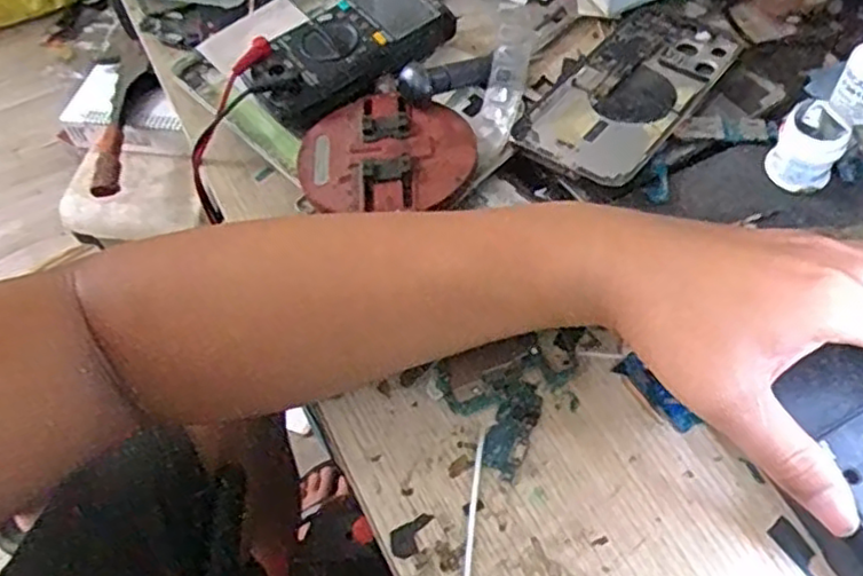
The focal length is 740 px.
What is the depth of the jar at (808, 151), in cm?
39.9
